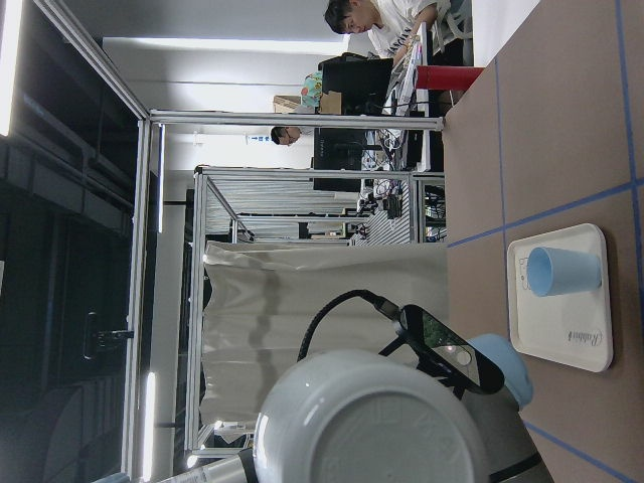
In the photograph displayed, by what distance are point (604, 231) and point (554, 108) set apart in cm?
25.9

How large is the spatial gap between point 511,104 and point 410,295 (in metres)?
1.11

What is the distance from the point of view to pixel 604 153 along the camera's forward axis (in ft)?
2.24

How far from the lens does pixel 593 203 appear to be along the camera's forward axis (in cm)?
71.0

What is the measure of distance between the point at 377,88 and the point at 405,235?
2.376ft

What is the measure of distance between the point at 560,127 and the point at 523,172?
145mm

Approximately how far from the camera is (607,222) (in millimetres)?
677

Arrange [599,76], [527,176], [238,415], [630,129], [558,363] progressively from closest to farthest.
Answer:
[630,129] < [599,76] < [558,363] < [527,176] < [238,415]

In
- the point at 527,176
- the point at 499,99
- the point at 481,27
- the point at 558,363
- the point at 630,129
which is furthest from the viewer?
the point at 481,27

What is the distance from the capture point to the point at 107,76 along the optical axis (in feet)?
3.75

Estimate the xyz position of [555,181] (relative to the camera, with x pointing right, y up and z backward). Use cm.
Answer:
(40.7, 10.2, -81.3)

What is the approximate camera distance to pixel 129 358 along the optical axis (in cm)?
130.2

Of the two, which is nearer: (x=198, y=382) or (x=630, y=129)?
(x=630, y=129)

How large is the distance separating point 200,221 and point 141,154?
67.7cm

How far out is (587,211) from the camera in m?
0.72

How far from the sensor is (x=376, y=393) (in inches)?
11.06

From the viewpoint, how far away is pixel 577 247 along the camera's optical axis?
744mm

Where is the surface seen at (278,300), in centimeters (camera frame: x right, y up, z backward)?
(-19.0, -25.5, -197.0)

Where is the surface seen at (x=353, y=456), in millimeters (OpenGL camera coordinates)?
(18, -125, -270)

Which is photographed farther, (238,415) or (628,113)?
(238,415)

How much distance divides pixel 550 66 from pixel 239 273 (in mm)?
1436

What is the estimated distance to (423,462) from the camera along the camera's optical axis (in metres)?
0.28
